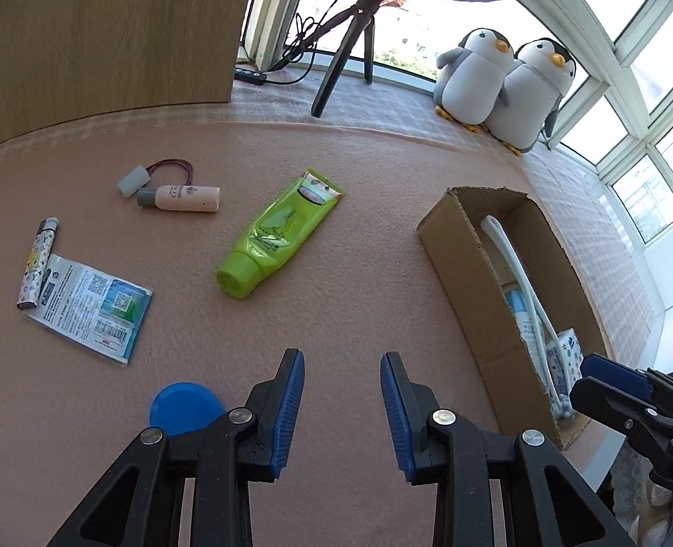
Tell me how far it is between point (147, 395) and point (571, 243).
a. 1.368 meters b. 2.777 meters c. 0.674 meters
c
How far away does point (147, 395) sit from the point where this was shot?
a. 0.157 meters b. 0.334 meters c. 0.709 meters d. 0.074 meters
a
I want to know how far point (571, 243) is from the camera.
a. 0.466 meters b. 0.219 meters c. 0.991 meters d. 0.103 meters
a
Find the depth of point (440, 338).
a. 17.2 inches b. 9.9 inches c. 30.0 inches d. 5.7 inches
b
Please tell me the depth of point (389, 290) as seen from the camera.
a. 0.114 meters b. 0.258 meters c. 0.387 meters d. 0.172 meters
b
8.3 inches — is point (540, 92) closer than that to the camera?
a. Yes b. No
b
